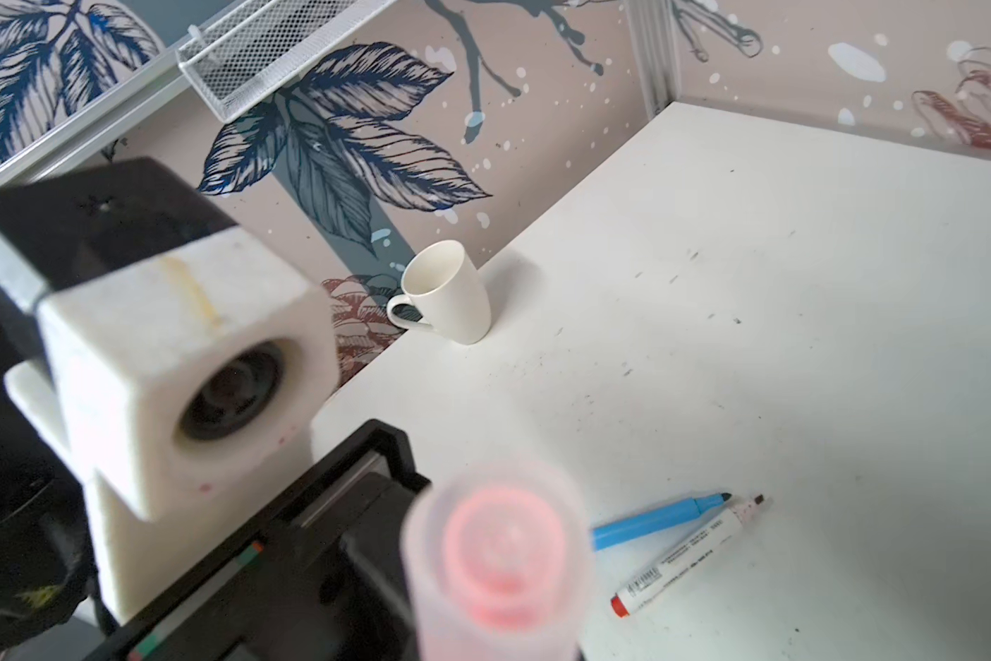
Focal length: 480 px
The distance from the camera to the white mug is 56 cm.
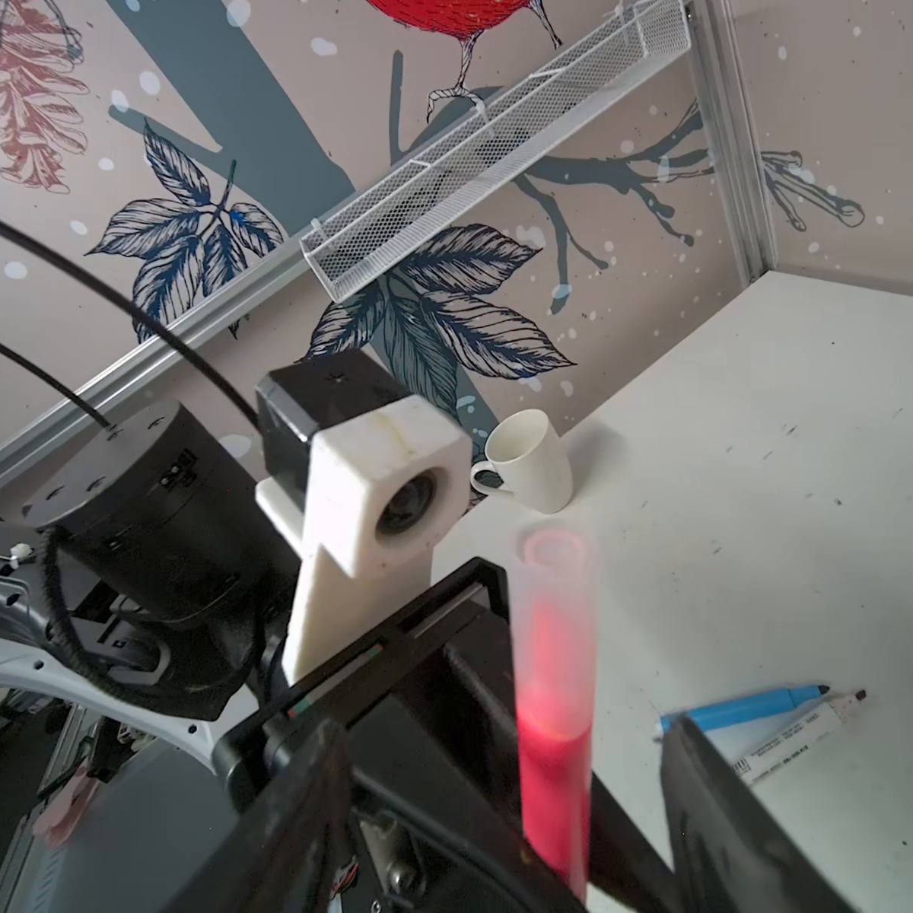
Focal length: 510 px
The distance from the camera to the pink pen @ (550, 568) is 8 cm.
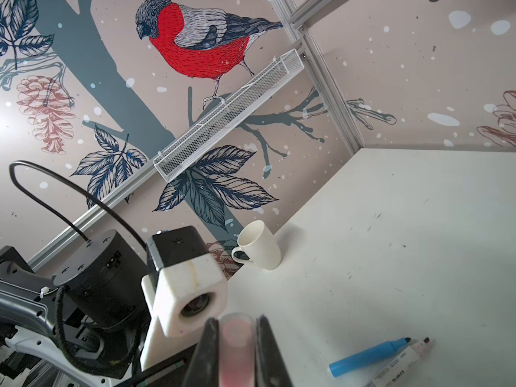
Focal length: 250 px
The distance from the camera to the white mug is 59 cm.
